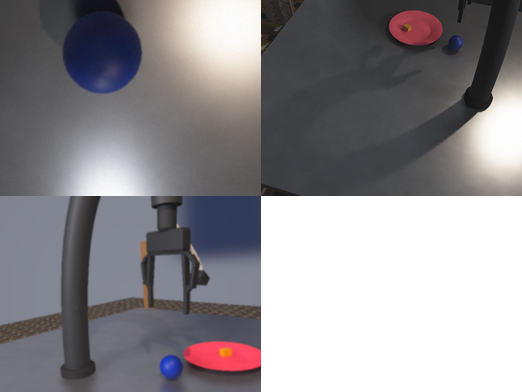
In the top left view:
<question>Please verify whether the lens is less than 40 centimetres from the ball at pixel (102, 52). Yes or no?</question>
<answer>yes</answer>
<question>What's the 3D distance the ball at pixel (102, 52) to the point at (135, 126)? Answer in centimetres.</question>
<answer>12.0</answer>
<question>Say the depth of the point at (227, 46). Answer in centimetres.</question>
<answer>24.5</answer>
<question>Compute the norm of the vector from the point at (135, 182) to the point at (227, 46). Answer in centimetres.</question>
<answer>17.8</answer>
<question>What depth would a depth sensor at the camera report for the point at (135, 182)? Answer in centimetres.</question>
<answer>34.0</answer>
